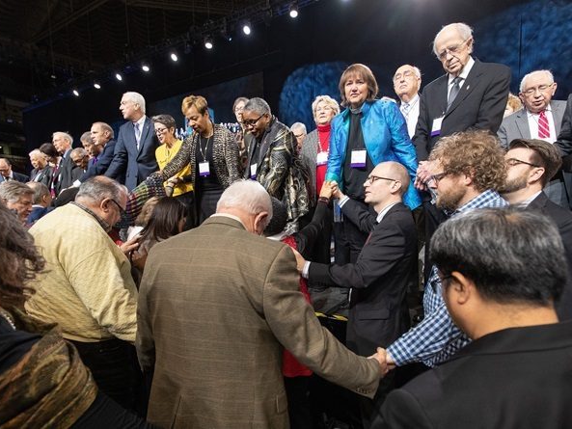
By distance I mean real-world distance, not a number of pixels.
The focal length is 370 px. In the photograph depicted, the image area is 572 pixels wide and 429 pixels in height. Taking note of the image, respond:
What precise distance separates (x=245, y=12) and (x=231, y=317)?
8134mm

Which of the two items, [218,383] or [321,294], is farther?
[321,294]

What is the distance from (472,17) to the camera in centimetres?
542

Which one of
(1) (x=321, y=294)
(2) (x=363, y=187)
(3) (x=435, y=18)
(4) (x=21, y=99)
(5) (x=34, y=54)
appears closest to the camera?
(2) (x=363, y=187)

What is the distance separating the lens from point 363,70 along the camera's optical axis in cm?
291

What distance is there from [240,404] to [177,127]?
1024 cm

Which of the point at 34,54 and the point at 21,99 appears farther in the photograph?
the point at 21,99

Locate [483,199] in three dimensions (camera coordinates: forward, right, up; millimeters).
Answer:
(1571, 865, 67)

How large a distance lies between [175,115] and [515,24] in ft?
27.9

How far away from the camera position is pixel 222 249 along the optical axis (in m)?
1.38

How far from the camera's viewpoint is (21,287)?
2.97ft

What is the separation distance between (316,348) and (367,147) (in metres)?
1.97

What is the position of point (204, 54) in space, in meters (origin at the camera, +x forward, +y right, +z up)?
(9.69, -2.12, 4.16)

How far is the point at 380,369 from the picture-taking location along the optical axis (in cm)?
154

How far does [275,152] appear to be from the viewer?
10.3 ft

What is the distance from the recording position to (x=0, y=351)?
0.75m

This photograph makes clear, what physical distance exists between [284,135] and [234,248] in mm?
1986

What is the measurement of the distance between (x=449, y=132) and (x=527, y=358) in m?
2.26

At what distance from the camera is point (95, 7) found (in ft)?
32.1

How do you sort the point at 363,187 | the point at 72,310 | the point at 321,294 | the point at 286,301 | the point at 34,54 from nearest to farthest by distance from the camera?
1. the point at 286,301
2. the point at 72,310
3. the point at 363,187
4. the point at 321,294
5. the point at 34,54

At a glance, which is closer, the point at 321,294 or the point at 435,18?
the point at 321,294

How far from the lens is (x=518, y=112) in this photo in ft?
10.6

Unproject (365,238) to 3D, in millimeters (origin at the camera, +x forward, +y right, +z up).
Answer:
(2961, 644, -196)
